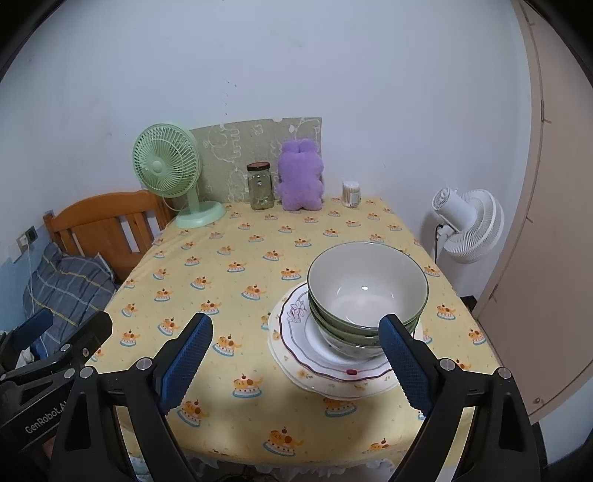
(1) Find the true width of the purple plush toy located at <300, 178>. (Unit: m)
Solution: about 0.129 m
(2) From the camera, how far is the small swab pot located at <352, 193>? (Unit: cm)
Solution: about 67.0 cm
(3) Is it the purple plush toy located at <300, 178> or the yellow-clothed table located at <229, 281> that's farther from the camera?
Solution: the purple plush toy
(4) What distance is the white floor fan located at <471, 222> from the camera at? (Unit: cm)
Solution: about 60.1 cm
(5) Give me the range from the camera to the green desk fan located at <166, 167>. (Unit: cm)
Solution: about 47.8 cm
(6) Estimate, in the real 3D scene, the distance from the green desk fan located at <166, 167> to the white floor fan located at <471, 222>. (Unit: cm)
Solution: about 93.2 cm
